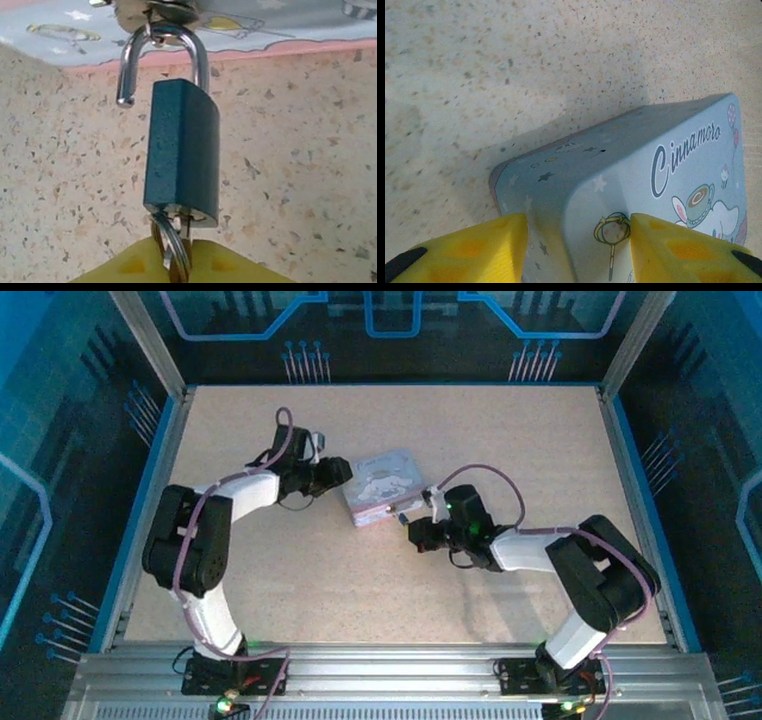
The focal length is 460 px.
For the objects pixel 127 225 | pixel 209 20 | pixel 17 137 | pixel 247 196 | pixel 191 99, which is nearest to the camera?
pixel 191 99

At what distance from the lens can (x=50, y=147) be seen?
0.185 meters

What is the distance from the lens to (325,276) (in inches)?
4.73

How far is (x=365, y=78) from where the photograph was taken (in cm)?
12.3

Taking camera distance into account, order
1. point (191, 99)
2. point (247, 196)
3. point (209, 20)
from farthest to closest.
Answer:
point (247, 196), point (209, 20), point (191, 99)

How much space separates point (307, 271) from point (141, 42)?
0.073m

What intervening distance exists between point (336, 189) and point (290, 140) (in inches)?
0.73

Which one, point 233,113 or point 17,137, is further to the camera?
point 17,137

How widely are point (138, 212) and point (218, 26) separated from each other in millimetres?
70

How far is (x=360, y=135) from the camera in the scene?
0.398 ft

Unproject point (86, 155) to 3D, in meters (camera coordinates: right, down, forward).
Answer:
(-0.039, 0.005, 0.173)

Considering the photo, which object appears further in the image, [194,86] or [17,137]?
[17,137]

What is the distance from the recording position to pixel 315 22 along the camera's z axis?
0.359ft

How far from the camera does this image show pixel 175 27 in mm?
105

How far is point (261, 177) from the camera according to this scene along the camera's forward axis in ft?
0.440

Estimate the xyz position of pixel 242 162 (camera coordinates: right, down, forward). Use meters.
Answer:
(0.016, 0.006, 0.138)

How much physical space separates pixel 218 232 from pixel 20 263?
0.292 ft

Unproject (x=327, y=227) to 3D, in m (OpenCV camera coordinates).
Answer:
(0.036, 0.022, 0.122)

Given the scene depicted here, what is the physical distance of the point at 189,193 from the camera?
8.5cm

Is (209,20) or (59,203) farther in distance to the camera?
(59,203)

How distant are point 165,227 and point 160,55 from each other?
79 millimetres

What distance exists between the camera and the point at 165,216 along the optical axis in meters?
0.089

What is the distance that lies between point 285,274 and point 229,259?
46mm
